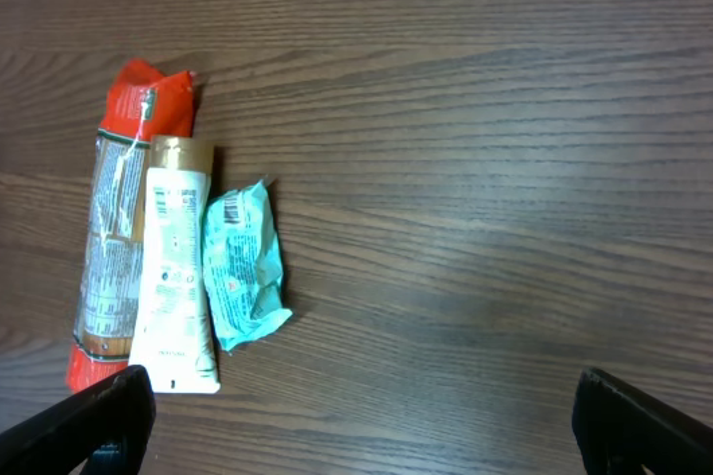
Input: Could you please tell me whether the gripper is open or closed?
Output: It is open.
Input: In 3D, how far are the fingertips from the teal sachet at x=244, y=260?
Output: Roughly 25.5 centimetres.
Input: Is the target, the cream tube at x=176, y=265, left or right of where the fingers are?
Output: Left.
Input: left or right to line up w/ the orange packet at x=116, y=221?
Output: Left.
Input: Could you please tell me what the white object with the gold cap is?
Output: It is a squeeze tube with printed text on it.
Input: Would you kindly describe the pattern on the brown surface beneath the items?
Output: Streaky wood grain.
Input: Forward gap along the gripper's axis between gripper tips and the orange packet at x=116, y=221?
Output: Roughly 25.3 centimetres.
